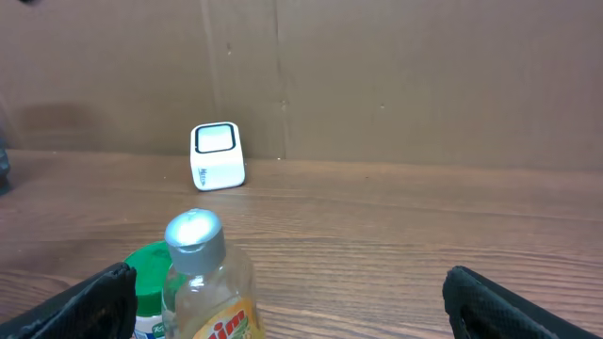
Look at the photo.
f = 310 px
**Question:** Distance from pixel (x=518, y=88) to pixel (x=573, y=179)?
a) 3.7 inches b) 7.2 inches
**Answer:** b

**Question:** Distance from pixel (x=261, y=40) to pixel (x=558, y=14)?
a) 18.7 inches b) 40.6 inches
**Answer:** a

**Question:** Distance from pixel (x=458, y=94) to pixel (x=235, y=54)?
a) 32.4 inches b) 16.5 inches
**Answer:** b

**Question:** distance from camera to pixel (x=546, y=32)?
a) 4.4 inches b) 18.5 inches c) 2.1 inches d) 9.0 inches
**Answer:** b

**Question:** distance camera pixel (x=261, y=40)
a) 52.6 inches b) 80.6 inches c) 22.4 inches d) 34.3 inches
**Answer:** c

